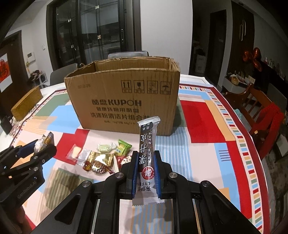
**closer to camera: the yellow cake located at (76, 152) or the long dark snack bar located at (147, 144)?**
the long dark snack bar

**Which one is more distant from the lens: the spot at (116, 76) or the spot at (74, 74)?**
the spot at (74, 74)

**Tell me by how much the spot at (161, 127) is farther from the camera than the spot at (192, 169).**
1.5 in

